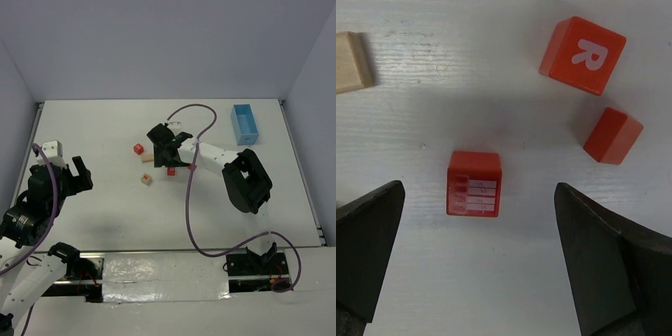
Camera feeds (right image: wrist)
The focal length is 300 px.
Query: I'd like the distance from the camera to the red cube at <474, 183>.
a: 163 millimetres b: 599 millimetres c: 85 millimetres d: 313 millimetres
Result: a
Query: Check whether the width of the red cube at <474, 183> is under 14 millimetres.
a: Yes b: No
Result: b
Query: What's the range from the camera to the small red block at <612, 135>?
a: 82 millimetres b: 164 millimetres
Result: b
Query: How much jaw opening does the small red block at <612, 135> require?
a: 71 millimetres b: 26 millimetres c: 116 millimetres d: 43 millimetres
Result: b
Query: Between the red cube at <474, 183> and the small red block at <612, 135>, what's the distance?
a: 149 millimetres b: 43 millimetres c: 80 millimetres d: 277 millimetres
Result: c
